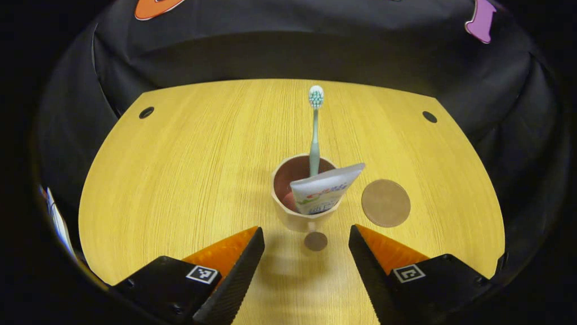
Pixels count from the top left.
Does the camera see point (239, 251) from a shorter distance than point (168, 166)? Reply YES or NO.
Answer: YES
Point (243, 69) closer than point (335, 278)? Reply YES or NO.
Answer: NO
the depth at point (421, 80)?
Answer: 15.2 inches
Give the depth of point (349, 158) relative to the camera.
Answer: 11.2 inches
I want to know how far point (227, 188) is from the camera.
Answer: 9.9 inches
